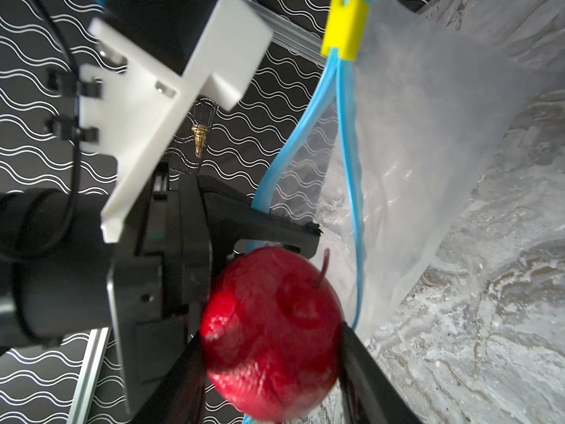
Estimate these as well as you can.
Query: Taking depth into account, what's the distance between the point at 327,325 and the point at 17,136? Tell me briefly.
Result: Somewhere around 638 mm.
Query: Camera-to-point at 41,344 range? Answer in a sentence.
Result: Its depth is about 87 mm.
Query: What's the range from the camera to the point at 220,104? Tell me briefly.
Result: Around 89 mm.
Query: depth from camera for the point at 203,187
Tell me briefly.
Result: Close to 117 mm.
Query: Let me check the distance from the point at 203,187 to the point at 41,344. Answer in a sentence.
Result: I get 83 mm.
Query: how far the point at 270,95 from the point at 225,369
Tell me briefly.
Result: Just about 590 mm.
